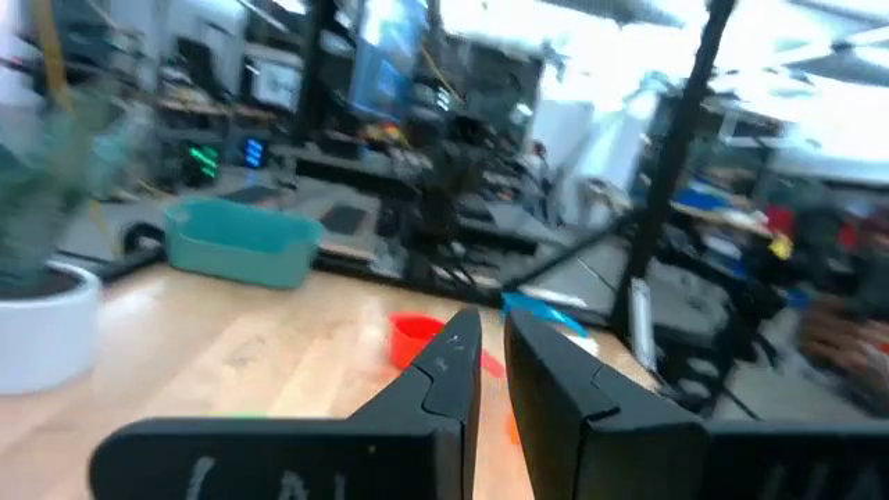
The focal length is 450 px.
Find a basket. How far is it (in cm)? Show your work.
Pixel: (220, 252)
Endpoints: (165, 227), (313, 257)
Size in pixels = √((313 - 165)² + (257 - 227)²) = 151 px
True size ≈ 19.8 cm
Depth = focal length · true size / size in pixels = 450 · 19.8 / 151 = 59.0 cm
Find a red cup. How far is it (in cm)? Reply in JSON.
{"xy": [414, 327], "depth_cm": 54.1}
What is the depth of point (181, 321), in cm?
49.1
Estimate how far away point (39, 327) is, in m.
0.328
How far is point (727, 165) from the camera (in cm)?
404.0
